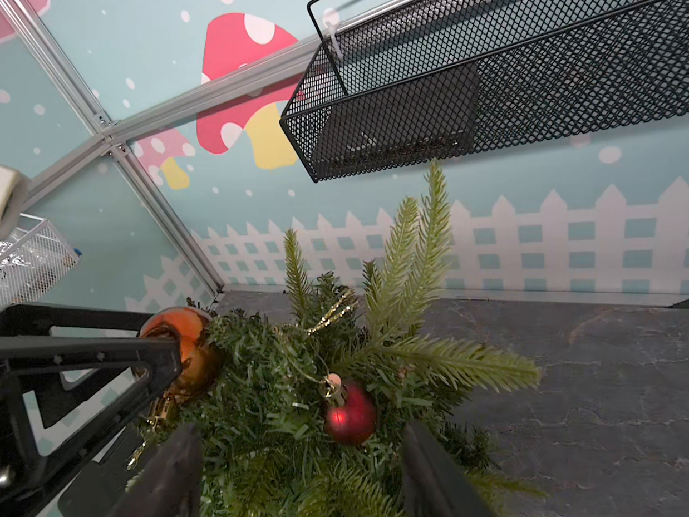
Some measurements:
What distance along the pointing axis separates the jaws from the red bauble near (348,419)? Tell me briefly. Answer: Approximately 6.0 cm.
Work out how far left or right the red bauble near (348,419) is from the claw. Tell me briefly. Answer: Probably 1.9 cm right.
